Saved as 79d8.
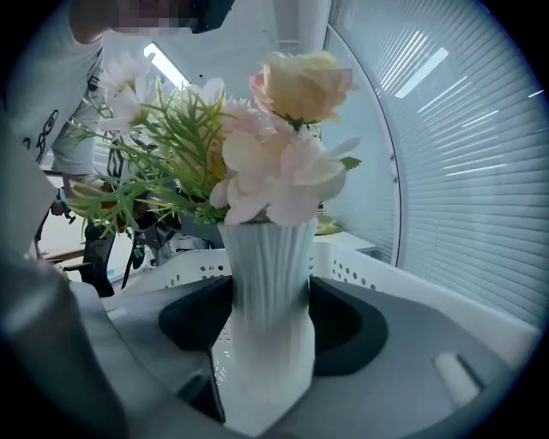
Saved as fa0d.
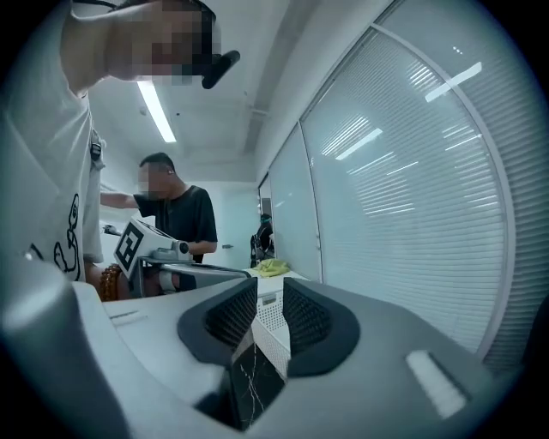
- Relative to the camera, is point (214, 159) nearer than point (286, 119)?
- No
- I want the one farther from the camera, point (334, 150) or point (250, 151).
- Point (250, 151), it's more distant.
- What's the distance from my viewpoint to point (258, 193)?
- The depth is 3103mm.
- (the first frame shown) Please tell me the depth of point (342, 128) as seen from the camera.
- About 808mm.
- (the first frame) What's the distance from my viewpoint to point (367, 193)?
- Its depth is about 650mm.
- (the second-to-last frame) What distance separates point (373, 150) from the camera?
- I'd estimate 537mm.
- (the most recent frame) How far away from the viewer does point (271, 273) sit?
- I'd say 1355mm.
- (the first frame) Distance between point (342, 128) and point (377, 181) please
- About 553mm, straight-line.
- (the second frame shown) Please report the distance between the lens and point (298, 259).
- 1369mm or so.
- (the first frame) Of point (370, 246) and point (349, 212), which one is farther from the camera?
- Point (349, 212) is further away.
